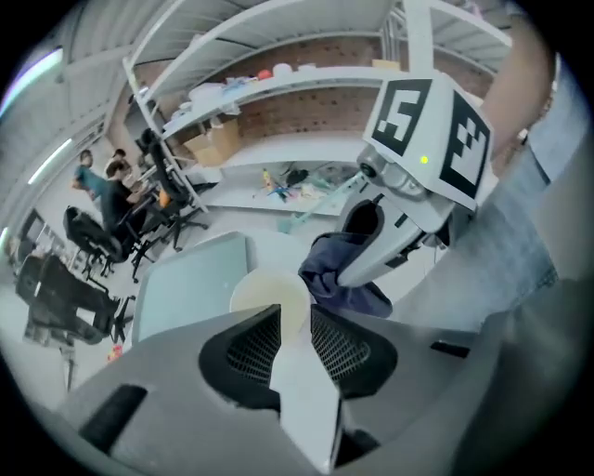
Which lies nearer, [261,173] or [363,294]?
[363,294]

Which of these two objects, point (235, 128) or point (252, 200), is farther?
point (252, 200)

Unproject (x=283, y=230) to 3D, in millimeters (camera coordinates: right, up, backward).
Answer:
(-107, 62, -1175)

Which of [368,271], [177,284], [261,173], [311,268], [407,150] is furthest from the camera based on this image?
[261,173]

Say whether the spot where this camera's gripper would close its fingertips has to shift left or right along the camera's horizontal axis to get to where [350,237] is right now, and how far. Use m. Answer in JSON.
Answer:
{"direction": "right", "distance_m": 0.050}

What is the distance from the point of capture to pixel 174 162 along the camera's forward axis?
1070 millimetres

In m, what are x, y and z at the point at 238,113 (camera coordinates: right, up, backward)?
(-0.330, 0.703, -0.610)

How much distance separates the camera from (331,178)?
1.15 meters

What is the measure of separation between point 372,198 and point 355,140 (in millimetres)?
1024

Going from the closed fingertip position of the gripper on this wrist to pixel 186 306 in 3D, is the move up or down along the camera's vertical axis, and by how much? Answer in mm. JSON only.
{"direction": "down", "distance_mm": 82}

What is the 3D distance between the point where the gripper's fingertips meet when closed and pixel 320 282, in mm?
32

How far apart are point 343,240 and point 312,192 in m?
1.02

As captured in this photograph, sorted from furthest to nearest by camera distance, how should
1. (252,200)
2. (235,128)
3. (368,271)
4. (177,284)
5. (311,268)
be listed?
(252,200) → (235,128) → (177,284) → (311,268) → (368,271)

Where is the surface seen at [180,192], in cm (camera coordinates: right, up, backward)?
(-113.1, 43.6, -111.1)

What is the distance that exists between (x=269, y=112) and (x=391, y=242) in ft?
5.17

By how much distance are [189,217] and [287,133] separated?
1469 millimetres

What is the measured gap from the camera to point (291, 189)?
123.2cm

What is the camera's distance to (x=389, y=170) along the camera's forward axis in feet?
0.30

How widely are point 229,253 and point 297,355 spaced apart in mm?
227

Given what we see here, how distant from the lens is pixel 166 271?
10.99 inches

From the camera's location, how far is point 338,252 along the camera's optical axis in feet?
0.46

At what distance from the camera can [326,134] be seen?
3.301 ft

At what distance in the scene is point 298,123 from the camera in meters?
1.10

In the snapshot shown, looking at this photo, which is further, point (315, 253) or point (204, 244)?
point (204, 244)

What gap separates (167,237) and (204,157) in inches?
48.35

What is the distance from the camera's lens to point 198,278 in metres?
0.25

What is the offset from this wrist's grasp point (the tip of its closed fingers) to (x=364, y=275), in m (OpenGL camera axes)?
(0.053, 0.019, -0.006)
